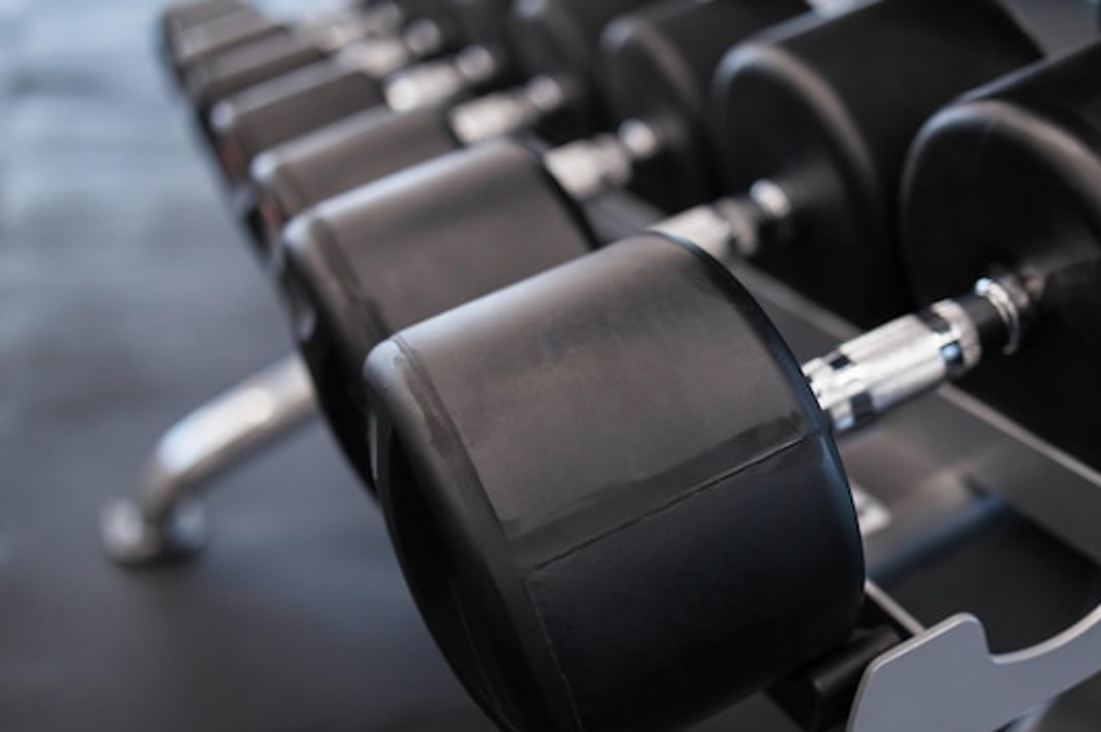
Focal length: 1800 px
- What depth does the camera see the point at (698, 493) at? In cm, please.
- 59.8 centimetres
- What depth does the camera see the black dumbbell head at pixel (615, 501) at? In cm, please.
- 59.3 centimetres
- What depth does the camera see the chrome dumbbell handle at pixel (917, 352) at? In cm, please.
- 69.7 centimetres
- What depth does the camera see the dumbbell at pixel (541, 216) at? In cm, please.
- 76.3 centimetres
